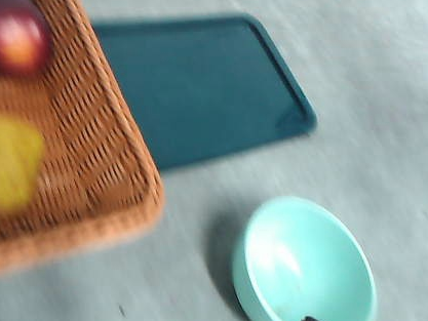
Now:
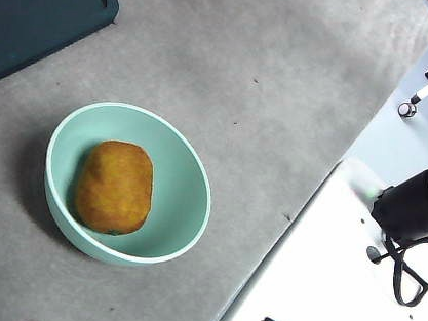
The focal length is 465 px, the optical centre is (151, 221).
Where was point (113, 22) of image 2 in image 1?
[307, 134]
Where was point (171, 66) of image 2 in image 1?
[350, 182]
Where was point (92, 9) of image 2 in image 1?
[293, 120]
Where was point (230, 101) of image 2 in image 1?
[398, 225]
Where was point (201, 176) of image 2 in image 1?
[369, 286]
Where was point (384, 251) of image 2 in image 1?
out of view
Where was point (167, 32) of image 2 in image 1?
[352, 153]
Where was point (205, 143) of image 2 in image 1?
[368, 257]
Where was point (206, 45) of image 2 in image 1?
[385, 172]
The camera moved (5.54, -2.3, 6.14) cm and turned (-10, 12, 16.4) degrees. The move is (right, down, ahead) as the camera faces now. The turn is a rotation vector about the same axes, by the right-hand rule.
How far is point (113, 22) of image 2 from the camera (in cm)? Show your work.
Match in image 1: (307, 134)
Lens distortion: small
Without the rotation = (307, 134) rotated by (10, -12, -16.4) degrees = (169, 24)
Disparity in x = 169 - 113 = 56 px
Pixels from centre = 169 - 151 = 18 px
Depth = (focal length * move right - pixels from centre * move ahead) / disparity = (465 * 5.54 - 18 * 6.14) / 56 = (2576.1 - 110.52) / 56 = 2465.58 / 56 = 44.0 cm
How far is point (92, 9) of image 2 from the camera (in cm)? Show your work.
Match in image 1: (293, 120)
Lens distortion: small
Without the rotation = (293, 120) rotated by (10, -12, -16.4) degrees = (152, 13)
Disparity in x = 152 - 92 = 60 px
Pixels from centre = 152 - 151 = 1 px
Depth = (focal length * move right - pixels from centre * move ahead) / disparity = (465 * 5.54 - 1 * 6.14) / 60 = (2576.1 - 6.14) / 60 = 2569.96 / 60 = 42.8 cm
